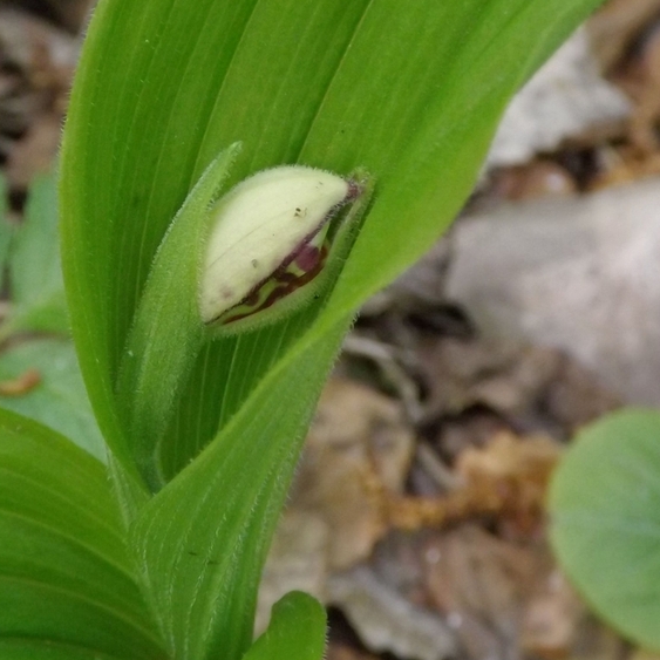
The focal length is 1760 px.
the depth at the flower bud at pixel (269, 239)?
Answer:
16.7 cm.
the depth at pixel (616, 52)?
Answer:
34.7 cm.
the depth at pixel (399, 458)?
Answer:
28.6 cm.
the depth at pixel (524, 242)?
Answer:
30.9 cm.
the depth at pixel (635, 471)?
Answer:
25.8 cm.
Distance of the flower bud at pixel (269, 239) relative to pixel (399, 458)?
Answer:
12.6 cm.
